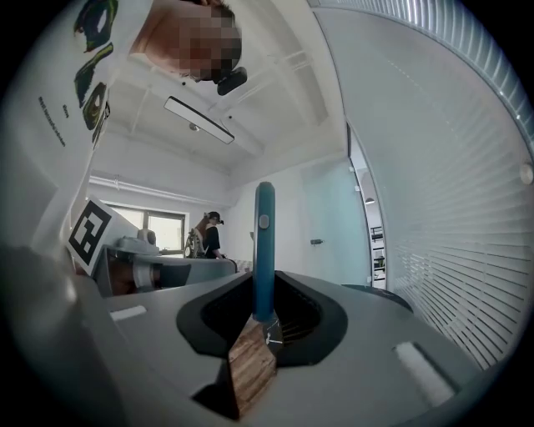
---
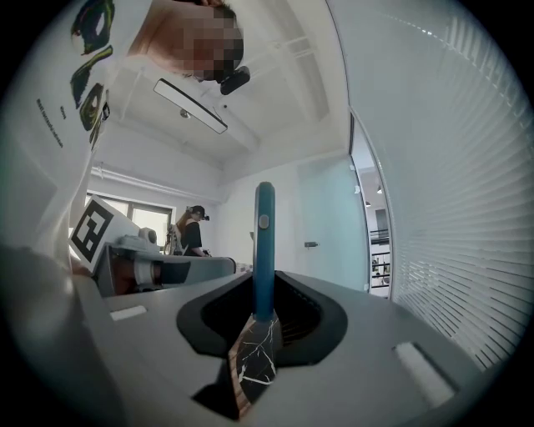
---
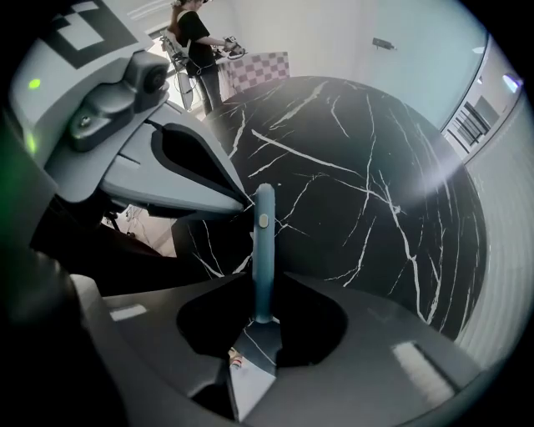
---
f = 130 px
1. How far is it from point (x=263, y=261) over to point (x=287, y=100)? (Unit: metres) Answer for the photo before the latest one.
Approx. 2.97 m.
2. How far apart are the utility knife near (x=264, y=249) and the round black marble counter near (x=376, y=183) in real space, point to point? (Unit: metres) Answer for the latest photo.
Approx. 0.17 m.
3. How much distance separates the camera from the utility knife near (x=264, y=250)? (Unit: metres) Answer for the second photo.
Approx. 0.09 m.
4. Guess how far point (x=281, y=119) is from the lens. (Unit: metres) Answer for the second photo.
Approx. 2.48 m.
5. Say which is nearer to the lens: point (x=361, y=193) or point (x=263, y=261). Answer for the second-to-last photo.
Point (x=263, y=261).
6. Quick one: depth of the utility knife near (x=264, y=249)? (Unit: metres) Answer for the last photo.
Approx. 0.10 m.
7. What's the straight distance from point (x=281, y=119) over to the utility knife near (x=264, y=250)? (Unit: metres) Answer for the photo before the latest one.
Approx. 3.19 m.
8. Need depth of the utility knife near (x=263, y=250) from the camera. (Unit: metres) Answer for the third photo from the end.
Approx. 0.09 m.
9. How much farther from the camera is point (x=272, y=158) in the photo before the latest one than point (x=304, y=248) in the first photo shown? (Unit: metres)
0.53 m.
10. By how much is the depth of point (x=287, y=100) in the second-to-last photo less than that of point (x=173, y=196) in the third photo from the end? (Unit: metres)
0.31 m.
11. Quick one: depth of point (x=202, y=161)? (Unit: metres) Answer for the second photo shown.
Approx. 2.93 m.
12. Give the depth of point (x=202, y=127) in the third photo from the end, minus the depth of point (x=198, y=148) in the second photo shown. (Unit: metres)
-1.12 m.
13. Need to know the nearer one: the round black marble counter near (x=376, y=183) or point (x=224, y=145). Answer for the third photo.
The round black marble counter near (x=376, y=183).
